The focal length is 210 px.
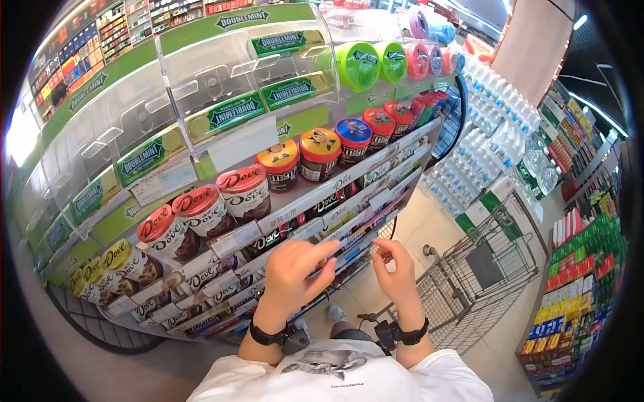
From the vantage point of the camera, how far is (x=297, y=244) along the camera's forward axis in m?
0.247

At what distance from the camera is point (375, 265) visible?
310 mm

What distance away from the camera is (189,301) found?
0.278 meters

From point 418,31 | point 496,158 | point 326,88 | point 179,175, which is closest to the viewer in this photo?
point 179,175

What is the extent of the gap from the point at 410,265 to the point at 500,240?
1.468 metres

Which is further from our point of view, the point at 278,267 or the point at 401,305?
the point at 401,305

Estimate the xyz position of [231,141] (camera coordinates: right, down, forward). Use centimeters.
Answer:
(-9.0, -4.8, 19.1)

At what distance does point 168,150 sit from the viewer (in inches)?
5.86

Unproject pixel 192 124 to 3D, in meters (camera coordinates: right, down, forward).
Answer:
(-0.119, -0.061, 0.159)

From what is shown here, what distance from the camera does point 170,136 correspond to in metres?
0.148

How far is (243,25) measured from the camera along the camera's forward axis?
0.141 m

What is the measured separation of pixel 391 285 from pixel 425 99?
15.54 inches

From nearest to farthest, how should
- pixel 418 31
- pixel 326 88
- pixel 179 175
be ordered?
pixel 179 175 → pixel 326 88 → pixel 418 31

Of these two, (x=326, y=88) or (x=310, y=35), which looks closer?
(x=310, y=35)

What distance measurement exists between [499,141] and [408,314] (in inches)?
56.94

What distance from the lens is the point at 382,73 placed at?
23.8cm

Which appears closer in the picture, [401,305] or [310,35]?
[310,35]

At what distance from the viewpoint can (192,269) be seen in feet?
0.782

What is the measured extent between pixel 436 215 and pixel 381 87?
200.7cm

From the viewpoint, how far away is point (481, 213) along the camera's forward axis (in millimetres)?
1348

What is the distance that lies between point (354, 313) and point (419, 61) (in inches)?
54.84

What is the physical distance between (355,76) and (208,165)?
0.191m

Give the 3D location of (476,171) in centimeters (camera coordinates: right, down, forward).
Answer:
(128.9, -14.5, 134.3)
